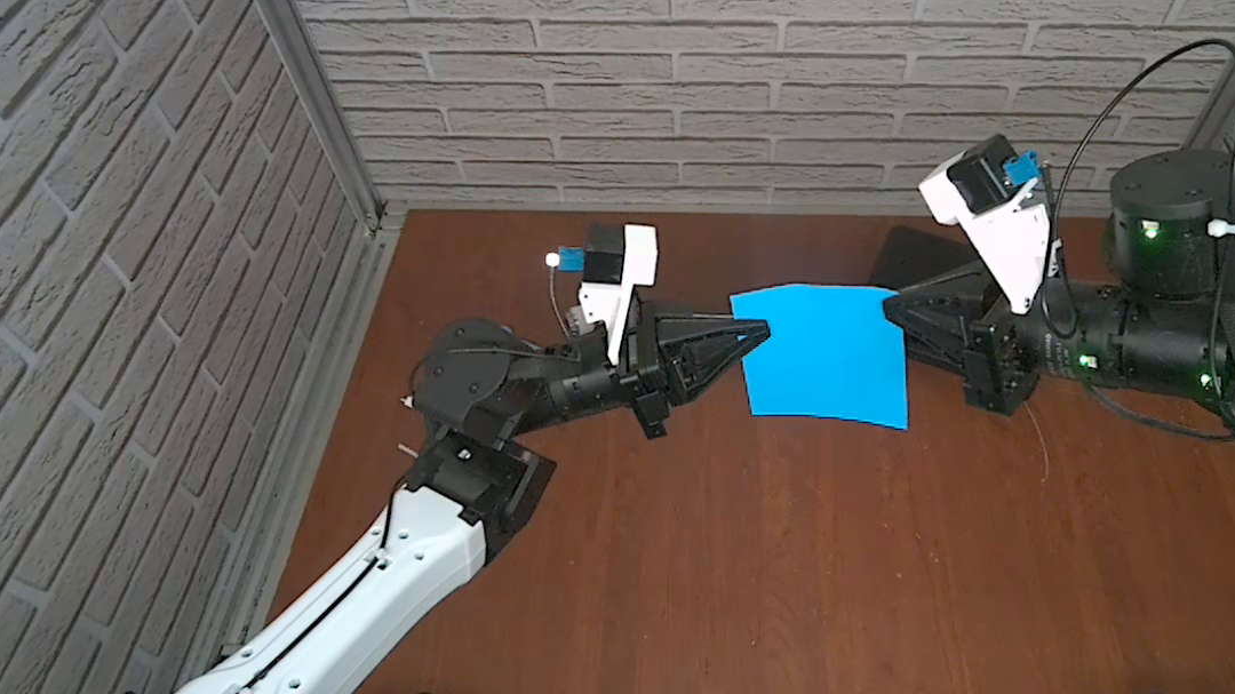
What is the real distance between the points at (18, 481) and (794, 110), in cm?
90.1
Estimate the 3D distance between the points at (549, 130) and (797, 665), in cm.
75.3
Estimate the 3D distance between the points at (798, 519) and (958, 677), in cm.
22.5
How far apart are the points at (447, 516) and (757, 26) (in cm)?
72.8
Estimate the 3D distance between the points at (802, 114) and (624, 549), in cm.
61.7
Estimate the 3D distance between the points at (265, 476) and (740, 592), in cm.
59.5
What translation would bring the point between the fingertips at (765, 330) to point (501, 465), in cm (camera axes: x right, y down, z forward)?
-18.3, 9.3, -1.4
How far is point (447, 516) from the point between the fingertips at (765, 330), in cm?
24.4
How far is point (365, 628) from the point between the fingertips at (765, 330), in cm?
30.7
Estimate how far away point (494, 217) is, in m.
1.228
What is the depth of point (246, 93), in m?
0.957
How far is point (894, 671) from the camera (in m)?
0.832
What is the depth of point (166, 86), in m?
0.809
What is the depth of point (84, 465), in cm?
71.2
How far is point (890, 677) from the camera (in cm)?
83.0
